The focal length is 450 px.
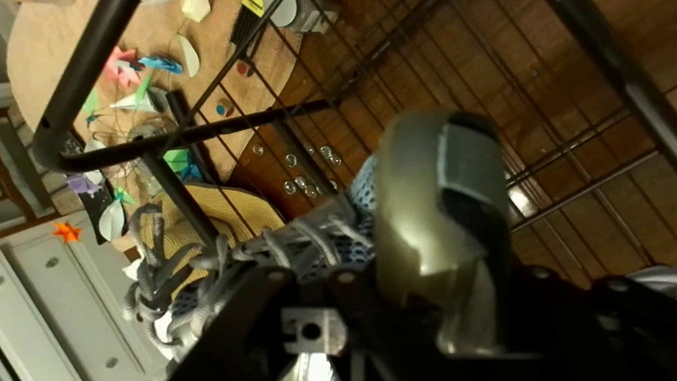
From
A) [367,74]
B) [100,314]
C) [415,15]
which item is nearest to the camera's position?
[415,15]

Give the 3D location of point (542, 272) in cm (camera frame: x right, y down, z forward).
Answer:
(5.7, 2.3, 12.6)

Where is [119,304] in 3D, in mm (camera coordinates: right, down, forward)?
(-844, 441, 1774)

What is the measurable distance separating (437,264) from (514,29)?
46.1 cm

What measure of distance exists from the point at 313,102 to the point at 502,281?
1.601 ft

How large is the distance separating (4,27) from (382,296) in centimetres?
233.7

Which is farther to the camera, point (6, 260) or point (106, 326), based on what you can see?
point (106, 326)

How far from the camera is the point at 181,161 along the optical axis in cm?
74.2

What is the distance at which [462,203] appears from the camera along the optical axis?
0.371 ft

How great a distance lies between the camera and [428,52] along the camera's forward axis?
1.788 feet

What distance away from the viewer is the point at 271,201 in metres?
0.72

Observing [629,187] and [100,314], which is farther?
[100,314]

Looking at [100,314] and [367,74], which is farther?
[100,314]

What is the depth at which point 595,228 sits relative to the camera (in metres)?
0.52

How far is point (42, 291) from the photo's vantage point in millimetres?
1595

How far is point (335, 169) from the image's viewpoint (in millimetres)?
658

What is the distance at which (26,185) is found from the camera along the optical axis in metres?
1.60

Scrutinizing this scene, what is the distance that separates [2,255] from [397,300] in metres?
1.81

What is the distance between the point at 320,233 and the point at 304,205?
0.53 m

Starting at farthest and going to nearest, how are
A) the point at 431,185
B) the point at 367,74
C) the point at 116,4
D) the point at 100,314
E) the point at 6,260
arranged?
the point at 100,314 → the point at 6,260 → the point at 367,74 → the point at 116,4 → the point at 431,185

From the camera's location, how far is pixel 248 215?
2.327ft

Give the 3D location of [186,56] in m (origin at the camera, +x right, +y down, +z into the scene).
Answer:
(-0.225, -0.199, 0.693)

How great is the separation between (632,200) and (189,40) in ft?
2.04
